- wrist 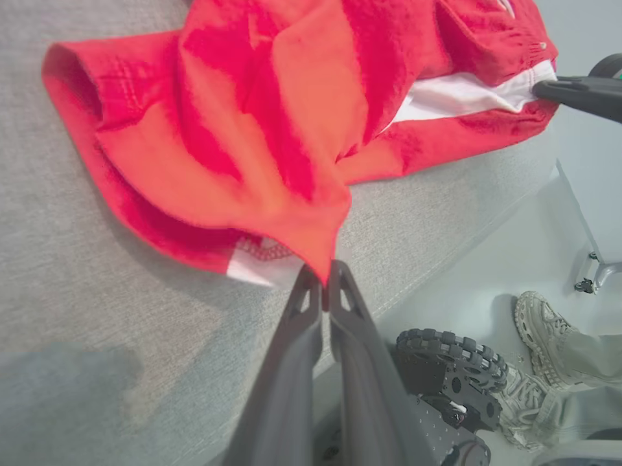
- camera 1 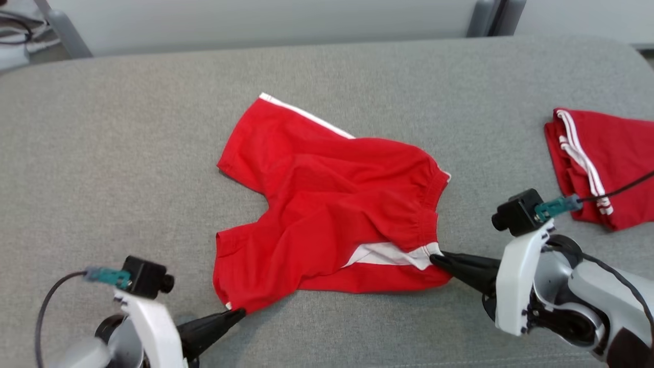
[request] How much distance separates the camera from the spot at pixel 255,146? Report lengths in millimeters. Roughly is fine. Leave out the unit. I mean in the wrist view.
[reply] 149
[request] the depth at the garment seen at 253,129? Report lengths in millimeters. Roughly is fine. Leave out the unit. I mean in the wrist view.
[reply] 153
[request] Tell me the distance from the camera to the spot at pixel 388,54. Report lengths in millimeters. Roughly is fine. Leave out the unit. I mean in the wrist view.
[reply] 178
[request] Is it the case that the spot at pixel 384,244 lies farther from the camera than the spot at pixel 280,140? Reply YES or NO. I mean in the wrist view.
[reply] YES
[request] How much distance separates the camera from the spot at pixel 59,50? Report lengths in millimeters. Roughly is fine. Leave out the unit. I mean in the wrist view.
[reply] 118
